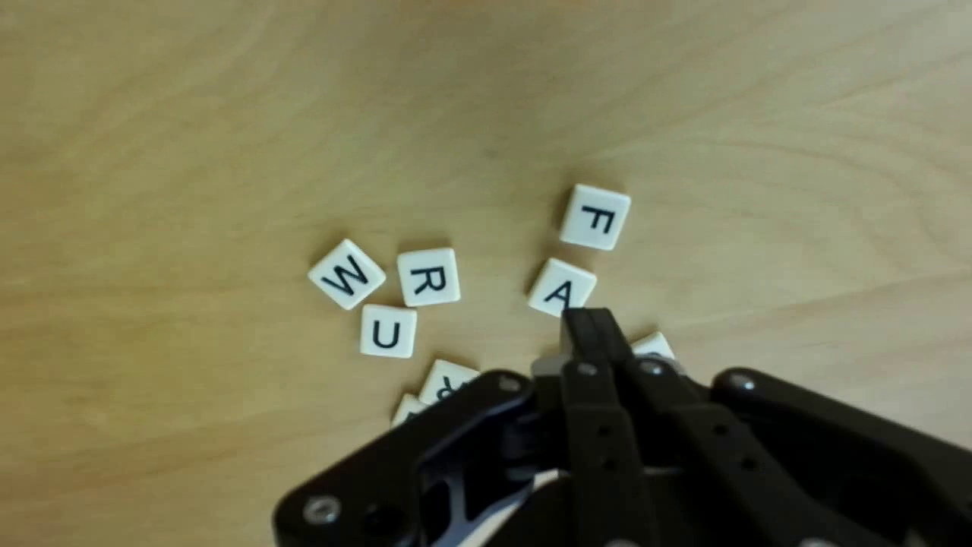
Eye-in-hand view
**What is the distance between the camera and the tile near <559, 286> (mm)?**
About 189 mm from the camera.

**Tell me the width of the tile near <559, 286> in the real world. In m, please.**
Looks like 0.02 m.

